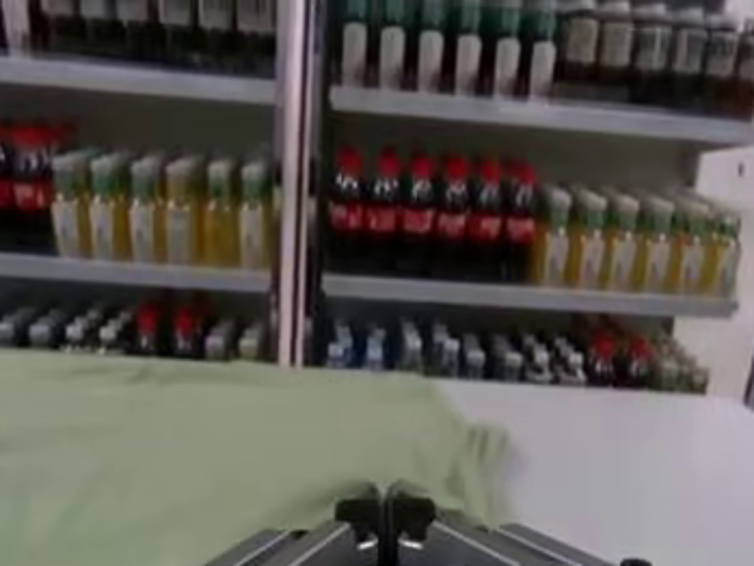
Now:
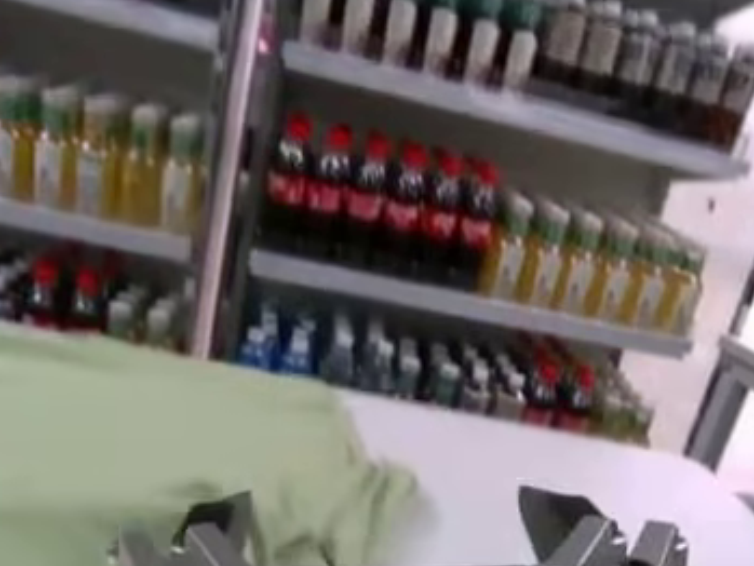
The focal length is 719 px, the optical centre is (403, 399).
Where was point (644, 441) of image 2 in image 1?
[705, 400]
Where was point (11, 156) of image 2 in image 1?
[111, 224]
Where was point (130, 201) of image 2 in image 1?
[214, 247]
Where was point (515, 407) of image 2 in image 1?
[577, 384]
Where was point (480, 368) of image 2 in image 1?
[540, 352]
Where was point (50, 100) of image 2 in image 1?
[137, 170]
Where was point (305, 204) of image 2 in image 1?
[365, 226]
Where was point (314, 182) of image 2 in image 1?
[371, 206]
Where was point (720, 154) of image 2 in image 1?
[742, 123]
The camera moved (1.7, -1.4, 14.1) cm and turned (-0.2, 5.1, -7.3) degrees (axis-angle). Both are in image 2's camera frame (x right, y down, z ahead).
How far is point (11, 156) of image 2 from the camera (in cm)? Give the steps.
Same point in image 1: (111, 224)
Lens distortion: small
With the camera's turn undone = (111, 224) rotated by (0.2, -5.1, 7.3) degrees = (60, 173)
Parallax in x = 60 − 11 = 49 px
Pixels from centre = 60 − 403 = -343 px
Depth = (focal length × move right − pixels from centre × move ahead) ÷ parallax = (719 × 1.7 − (-343) × 14.1) ÷ 49 = (1222.3 − (-4836.3)) ÷ 49 = 6058.6 ÷ 49 = 123.6 cm
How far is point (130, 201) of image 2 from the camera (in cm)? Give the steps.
Same point in image 1: (214, 247)
Lens distortion: small
With the camera's turn undone = (214, 247) rotated by (0.2, -5.1, 7.3) degrees = (166, 213)
Parallax in x = 166 − 130 = 36 px
Pixels from centre = 166 − 403 = -237 px
Depth = (focal length × move right − pixels from centre × move ahead) ÷ parallax = (719 × 1.7 − (-237) × 14.1) ÷ 36 = (1222.3 − (-3341.7)) ÷ 36 = 4564 ÷ 36 = 126.8 cm
